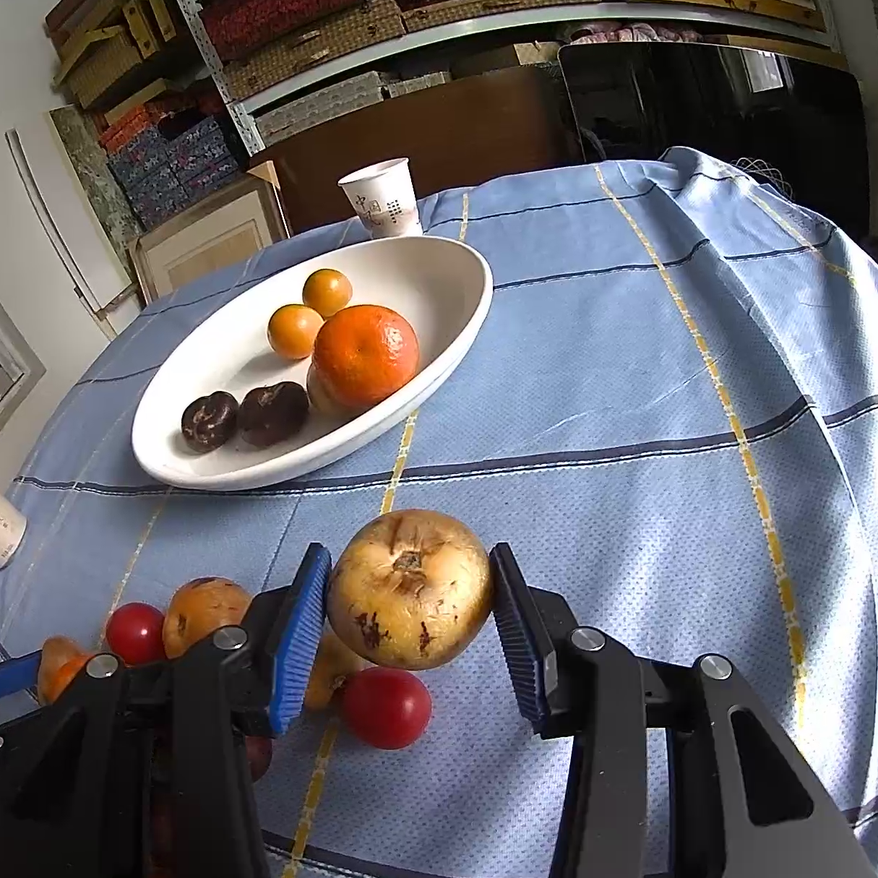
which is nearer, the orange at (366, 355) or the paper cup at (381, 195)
The orange
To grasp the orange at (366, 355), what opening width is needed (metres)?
0.045 metres
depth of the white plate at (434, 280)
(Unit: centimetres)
30.2 centimetres
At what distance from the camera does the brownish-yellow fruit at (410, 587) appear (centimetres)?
10.4 centimetres
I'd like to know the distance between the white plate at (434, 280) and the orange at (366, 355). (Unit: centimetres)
14.9 centimetres
